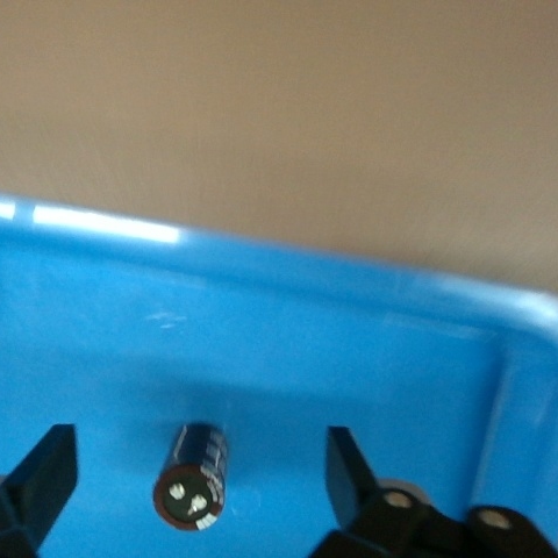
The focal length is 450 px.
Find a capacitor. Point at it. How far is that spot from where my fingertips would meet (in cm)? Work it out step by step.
Where the fingertips would meet: at (200, 454), depth ≈ 16.4 cm
Capacitor: at (191, 485), depth ≈ 18.2 cm
Ahead = object depth - fingertip depth = 18.2 - 16.4 = 1.8 cm
Right of the fingertips ≈ -0.5 cm
Down from the fingertips ≈ 1.9 cm
Straight-line distance = sqrt(ahead^2 + right^2 + down^2) = sqrt(1.8^2 + (-0.5)^2 + 1.9^2) = 2.7 cm
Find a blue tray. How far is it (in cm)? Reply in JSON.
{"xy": [18, 316], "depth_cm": 22.8}
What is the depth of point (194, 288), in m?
0.223
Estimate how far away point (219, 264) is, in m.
0.198
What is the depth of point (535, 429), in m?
0.203
